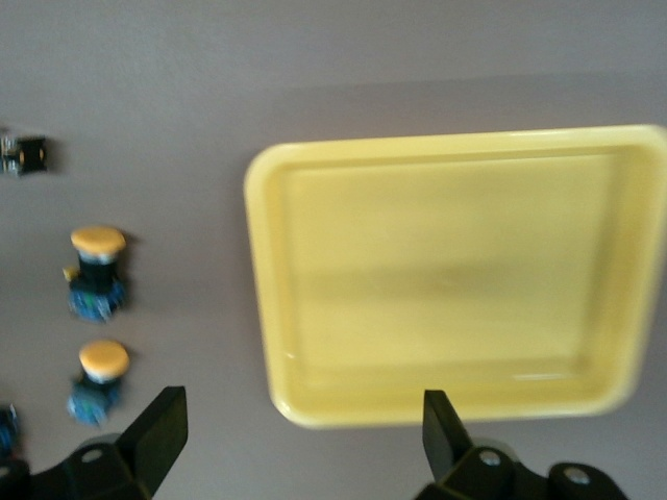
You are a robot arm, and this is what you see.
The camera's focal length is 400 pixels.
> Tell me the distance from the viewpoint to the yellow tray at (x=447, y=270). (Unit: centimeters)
36.2 cm
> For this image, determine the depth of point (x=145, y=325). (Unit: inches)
15.2 in
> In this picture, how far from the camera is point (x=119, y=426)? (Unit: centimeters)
42.7 cm
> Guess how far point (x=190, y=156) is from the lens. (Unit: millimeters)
334 mm
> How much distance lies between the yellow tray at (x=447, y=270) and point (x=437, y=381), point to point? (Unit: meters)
0.119 m
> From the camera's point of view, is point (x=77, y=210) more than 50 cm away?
no
